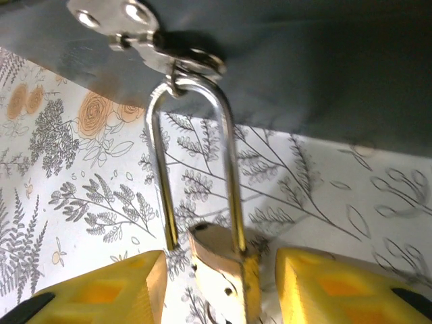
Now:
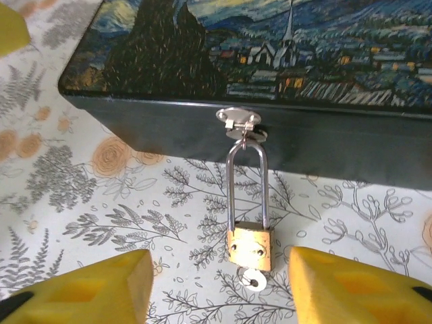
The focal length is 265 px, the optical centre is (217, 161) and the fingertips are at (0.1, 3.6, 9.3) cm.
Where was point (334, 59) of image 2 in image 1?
out of view
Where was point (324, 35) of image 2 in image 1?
out of view
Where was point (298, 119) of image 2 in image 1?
out of view
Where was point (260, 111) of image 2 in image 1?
out of view
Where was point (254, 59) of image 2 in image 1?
out of view
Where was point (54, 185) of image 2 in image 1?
[47, 145]
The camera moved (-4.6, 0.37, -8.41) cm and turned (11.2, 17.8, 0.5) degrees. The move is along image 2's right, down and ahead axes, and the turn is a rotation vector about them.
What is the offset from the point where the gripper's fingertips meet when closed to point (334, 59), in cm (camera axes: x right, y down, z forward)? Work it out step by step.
Match in image 1: out of view, so can't triangulate
Depth by eye ≈ 12.0 cm
Right of the camera = (x − centre x) × depth / focal length = (334 − 217) × 12.0 / 265 = 5.3 cm
Down from the camera = (y − centre y) × depth / focal length = (59 − 161) × 12.0 / 265 = -4.6 cm
Offset = (right, down, depth) − fingertips = (5.3, -4.6, 12.0) − (0.1, 3.6, 9.3) = (5.2, -8.2, 2.7) cm
Between the fingers? no
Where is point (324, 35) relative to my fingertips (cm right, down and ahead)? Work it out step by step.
Match in image 1: out of view, so can't triangulate
Depth by eye ≈ 12.7 cm
Right of the camera = (x − centre x) × depth / focal length = (324 − 217) × 12.7 / 265 = 5.1 cm
Down from the camera = (y − centre y) × depth / focal length = (35 − 161) × 12.7 / 265 = -6.0 cm
Offset = (right, down, depth) − fingertips = (5.1, -6.0, 12.7) − (0.1, 3.6, 9.3) = (5.0, -9.6, 3.4) cm
Between the fingers? no
